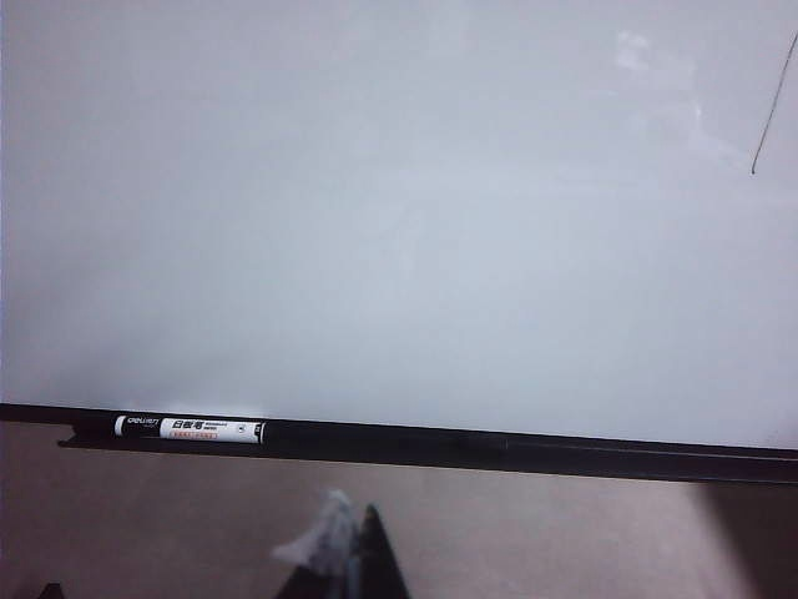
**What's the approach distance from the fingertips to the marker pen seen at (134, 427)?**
Still 11.5 inches.

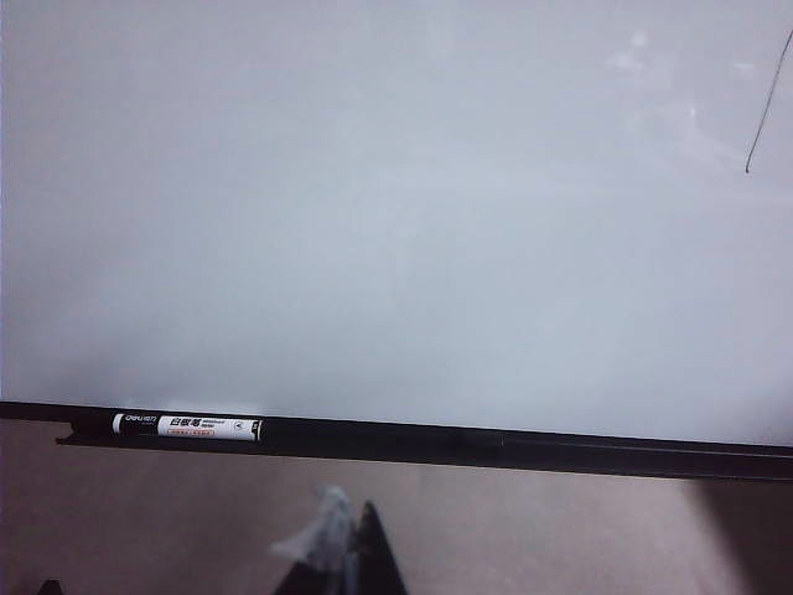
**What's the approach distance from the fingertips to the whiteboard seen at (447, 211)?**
Still 11.7 inches.

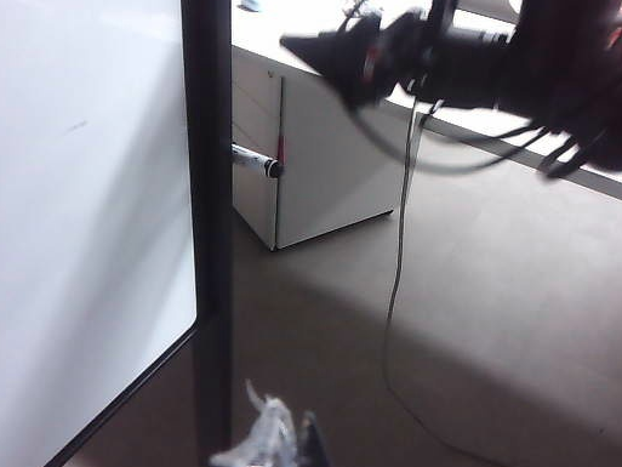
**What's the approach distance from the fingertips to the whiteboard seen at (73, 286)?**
Still 9.5 inches.

